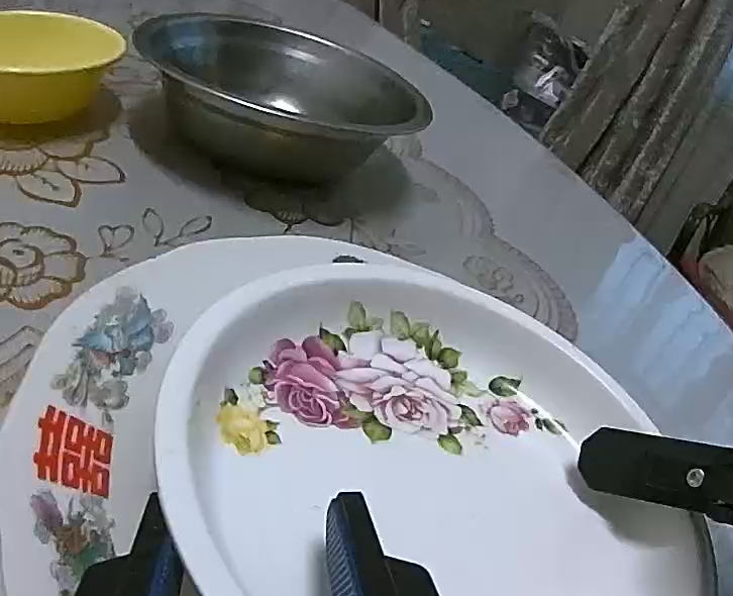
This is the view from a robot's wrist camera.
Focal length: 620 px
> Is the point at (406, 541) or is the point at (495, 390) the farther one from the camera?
point at (495, 390)
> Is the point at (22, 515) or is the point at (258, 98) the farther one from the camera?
point at (258, 98)
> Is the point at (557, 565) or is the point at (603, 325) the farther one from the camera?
point at (603, 325)
